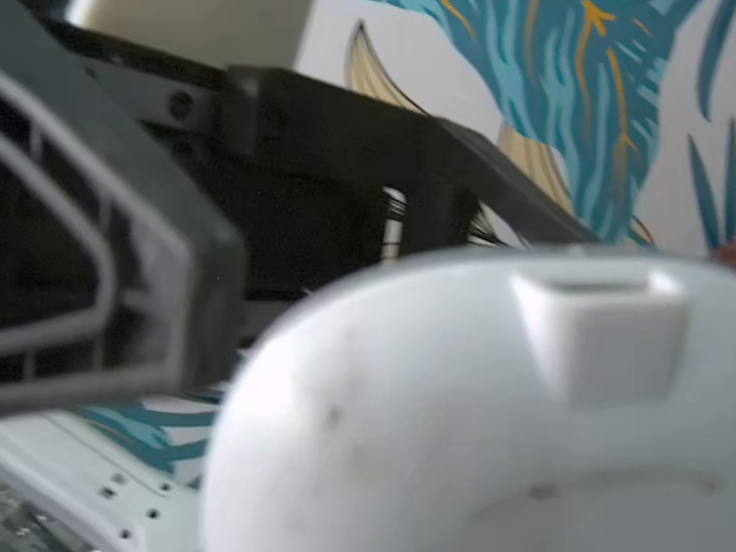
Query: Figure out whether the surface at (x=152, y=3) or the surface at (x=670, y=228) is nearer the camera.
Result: the surface at (x=152, y=3)
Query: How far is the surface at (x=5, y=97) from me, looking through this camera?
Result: about 8.4 centimetres
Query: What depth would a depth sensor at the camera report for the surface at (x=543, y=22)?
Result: about 61.1 centimetres
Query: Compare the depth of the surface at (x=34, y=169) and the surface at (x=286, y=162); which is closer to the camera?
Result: the surface at (x=34, y=169)
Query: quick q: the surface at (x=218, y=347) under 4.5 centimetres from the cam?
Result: no
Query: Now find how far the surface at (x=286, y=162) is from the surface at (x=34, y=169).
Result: about 7.8 centimetres
